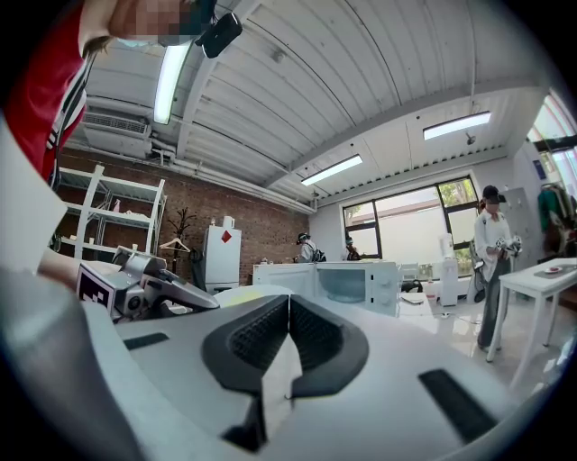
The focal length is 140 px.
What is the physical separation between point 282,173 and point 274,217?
3.788 feet

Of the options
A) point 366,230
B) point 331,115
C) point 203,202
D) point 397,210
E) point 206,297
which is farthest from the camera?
point 366,230

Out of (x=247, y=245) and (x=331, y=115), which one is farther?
(x=247, y=245)

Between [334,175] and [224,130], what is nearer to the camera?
[224,130]

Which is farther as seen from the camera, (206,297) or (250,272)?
(250,272)

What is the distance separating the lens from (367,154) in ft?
6.692

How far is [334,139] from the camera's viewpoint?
1752 mm

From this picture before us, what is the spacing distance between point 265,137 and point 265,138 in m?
0.017

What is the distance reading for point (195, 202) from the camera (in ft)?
6.974

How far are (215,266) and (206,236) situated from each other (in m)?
0.436

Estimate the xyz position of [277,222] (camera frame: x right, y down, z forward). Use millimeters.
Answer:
(-295, -134, 3387)

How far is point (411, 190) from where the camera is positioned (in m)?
2.406

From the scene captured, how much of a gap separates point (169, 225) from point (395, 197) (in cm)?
456.8

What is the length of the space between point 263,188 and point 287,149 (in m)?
0.980

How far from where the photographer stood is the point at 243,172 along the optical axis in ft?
8.663

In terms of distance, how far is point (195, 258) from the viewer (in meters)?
1.253

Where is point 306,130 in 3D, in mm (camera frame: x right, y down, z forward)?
(242, -1391, 1674)

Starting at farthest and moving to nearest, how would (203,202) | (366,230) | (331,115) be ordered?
1. (366,230)
2. (203,202)
3. (331,115)

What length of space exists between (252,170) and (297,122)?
1.359m

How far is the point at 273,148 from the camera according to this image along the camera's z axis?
6.642ft

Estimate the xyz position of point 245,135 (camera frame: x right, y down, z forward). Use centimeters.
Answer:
(-63.9, -137.1, 173.1)

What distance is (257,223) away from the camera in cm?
298.7

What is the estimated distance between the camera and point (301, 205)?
3522mm
